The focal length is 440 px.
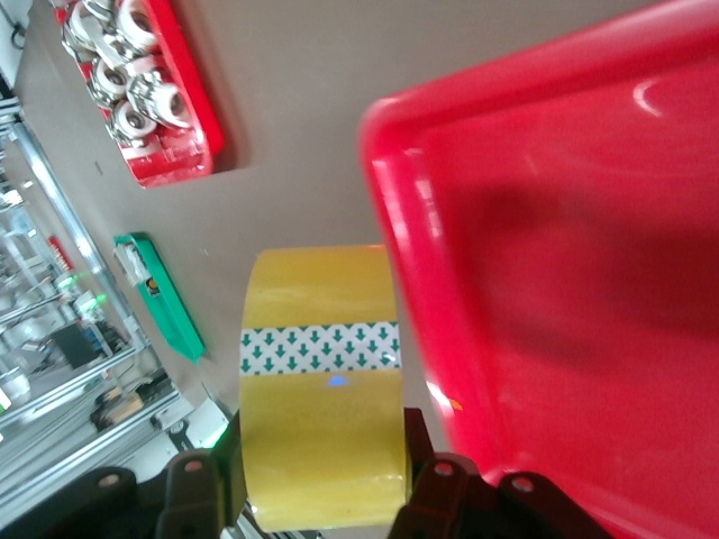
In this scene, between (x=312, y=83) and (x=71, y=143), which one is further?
(x=71, y=143)

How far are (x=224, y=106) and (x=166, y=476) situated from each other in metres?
0.39

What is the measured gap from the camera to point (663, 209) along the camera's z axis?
18.9 cm

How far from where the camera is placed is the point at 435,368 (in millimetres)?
318

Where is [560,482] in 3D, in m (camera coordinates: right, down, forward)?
(0.147, 0.157, 0.320)

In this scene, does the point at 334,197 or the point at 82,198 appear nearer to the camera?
the point at 334,197

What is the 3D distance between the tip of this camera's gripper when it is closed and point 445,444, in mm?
290

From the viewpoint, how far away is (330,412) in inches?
5.26

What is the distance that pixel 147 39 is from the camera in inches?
16.20

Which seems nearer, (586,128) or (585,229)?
(586,128)

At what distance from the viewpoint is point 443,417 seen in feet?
1.11

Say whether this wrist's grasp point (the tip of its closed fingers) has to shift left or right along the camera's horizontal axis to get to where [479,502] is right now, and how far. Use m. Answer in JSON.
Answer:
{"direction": "right", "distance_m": 0.040}

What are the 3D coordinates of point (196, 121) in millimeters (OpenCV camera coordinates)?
(-164, -148, 427)

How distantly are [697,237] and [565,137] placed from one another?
71 mm

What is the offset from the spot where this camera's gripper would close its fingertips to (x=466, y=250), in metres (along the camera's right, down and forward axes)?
(0.079, -0.073, 0.120)

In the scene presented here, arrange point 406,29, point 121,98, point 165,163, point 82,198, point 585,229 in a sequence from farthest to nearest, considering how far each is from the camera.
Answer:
point 82,198 → point 165,163 → point 121,98 → point 406,29 → point 585,229

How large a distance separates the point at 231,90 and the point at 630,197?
1.148 ft

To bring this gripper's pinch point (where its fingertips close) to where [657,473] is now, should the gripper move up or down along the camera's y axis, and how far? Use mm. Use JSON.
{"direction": "down", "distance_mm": 59}

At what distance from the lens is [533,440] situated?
12.60 inches

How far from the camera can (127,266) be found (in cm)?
100.5

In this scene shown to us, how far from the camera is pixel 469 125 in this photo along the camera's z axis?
240mm

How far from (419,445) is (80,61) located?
662 mm

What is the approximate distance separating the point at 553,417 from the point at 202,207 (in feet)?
1.65

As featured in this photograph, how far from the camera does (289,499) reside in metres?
0.13

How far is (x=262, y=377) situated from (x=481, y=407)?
250 millimetres

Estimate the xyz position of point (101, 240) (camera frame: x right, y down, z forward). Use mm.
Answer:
(-879, -103, 1455)

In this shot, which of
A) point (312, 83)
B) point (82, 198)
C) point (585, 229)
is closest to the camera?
point (585, 229)
